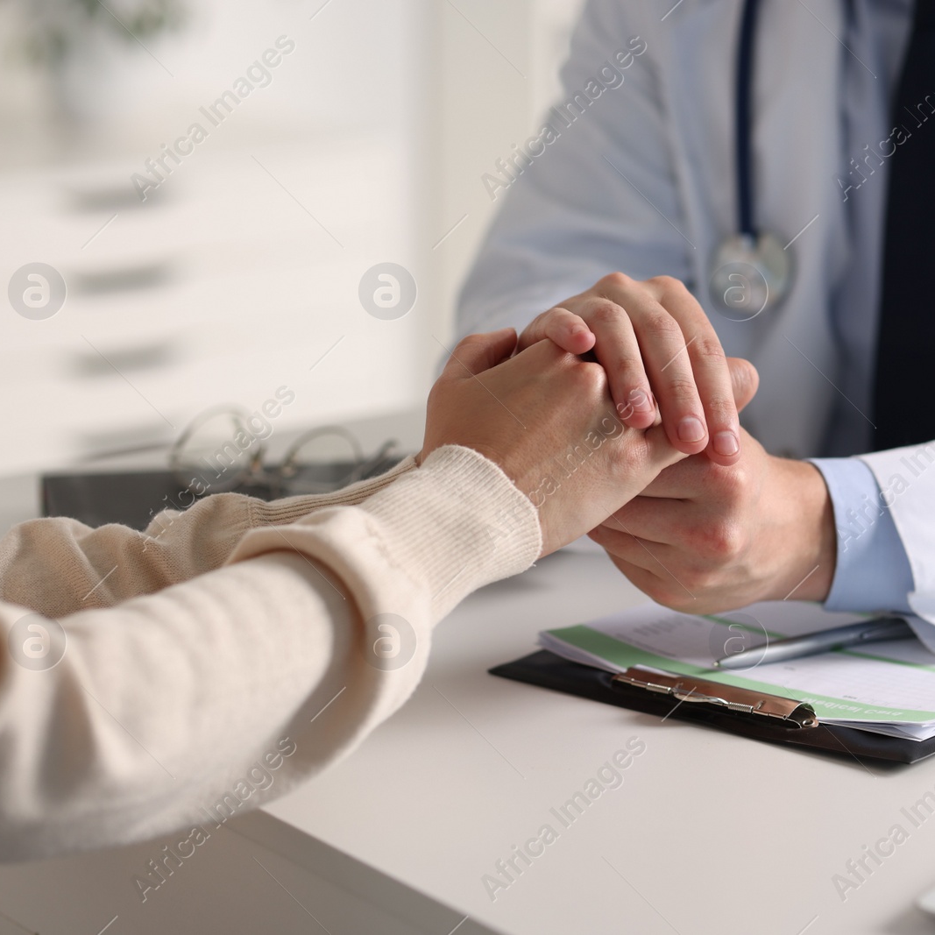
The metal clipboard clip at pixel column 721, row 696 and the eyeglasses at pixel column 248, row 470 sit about 33 centimeters from each other.
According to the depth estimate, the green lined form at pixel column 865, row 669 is 73 centimeters from the camera.
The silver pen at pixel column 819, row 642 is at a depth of 75 centimeters.
